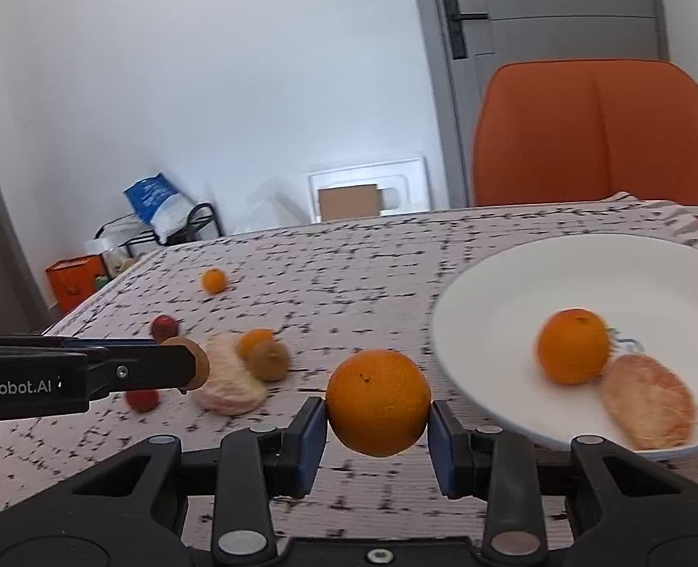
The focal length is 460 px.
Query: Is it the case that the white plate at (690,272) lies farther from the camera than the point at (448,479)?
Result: yes
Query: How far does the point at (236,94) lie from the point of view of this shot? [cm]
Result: 175.2 centimetres
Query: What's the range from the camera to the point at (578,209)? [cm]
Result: 44.4 centimetres
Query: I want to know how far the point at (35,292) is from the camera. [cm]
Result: 235.0 centimetres
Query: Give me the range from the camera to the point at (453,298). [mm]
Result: 271 millimetres
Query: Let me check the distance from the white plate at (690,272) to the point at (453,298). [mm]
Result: 162 millimetres
